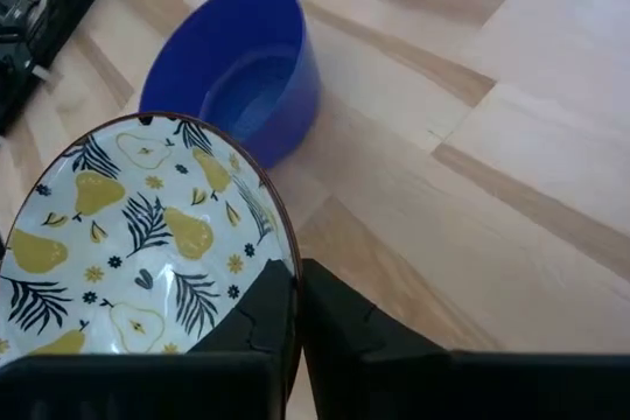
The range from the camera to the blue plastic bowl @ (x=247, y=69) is 267 millimeters.
